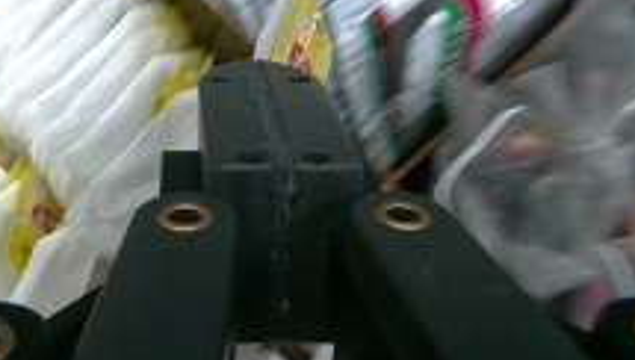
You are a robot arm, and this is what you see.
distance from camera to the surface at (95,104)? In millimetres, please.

167 millimetres

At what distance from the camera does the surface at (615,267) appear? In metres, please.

0.155 metres

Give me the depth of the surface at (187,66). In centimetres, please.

18.2 centimetres

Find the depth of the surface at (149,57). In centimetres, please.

17.6 centimetres

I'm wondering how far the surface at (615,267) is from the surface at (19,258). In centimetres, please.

14.3 centimetres

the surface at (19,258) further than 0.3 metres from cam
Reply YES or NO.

NO

